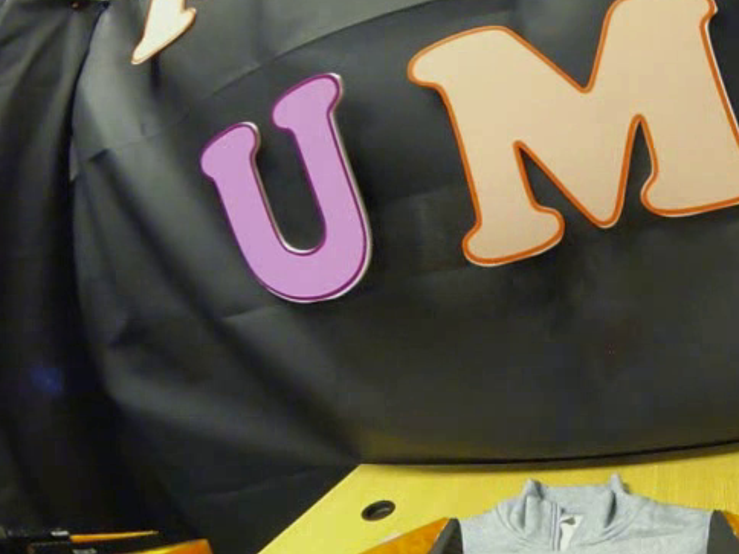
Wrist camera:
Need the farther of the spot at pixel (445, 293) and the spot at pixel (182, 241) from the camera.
the spot at pixel (182, 241)
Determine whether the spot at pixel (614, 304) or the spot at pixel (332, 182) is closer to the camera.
the spot at pixel (614, 304)
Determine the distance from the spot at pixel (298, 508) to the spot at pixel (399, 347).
around 42 centimeters
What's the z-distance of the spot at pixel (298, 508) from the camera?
around 78 centimeters
